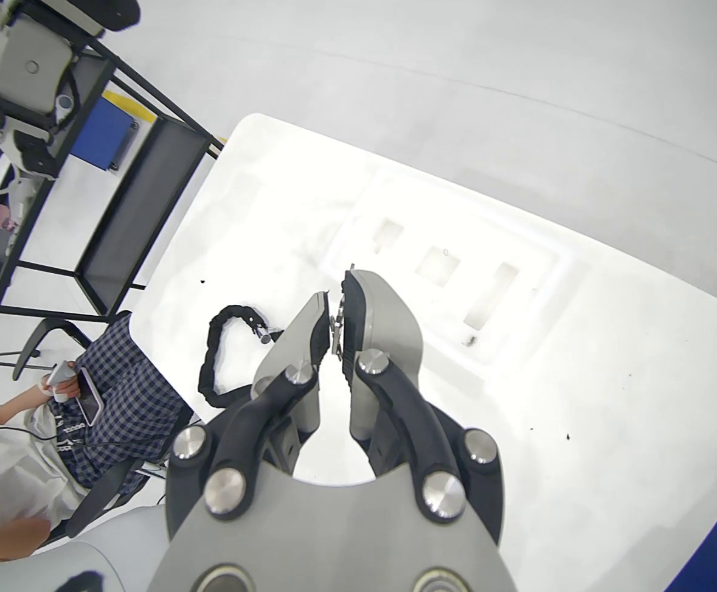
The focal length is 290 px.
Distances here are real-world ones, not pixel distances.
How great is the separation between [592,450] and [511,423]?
0.099 metres

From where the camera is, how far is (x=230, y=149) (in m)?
0.635

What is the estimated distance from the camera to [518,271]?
0.388 m

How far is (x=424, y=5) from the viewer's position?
1.285 metres

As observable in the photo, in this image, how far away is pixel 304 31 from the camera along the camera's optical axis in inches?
59.76

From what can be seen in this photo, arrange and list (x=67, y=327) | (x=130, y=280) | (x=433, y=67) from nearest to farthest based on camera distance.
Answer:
(x=67, y=327)
(x=130, y=280)
(x=433, y=67)

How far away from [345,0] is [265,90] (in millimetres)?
652

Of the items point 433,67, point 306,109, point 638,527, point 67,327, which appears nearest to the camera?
point 638,527

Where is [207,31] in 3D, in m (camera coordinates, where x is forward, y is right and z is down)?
(1.843, -1.057, -1.859)

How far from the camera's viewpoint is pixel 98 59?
0.725 metres

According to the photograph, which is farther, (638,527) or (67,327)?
(67,327)

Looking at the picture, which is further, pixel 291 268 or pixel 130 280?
pixel 130 280

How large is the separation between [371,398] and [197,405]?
605mm

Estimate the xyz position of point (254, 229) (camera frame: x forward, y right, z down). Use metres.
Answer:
(0.578, -0.214, -0.135)

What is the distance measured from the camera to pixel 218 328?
0.549 metres

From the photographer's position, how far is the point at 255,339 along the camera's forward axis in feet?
1.763

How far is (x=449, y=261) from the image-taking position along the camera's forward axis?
1.379 ft

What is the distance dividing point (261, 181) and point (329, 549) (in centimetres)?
64.3

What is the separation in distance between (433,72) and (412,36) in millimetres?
260

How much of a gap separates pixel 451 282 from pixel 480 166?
34.57 inches

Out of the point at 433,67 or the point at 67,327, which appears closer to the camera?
the point at 67,327

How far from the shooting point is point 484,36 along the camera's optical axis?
1156 millimetres

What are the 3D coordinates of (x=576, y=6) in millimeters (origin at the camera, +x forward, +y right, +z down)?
(1041, 880, -1158)
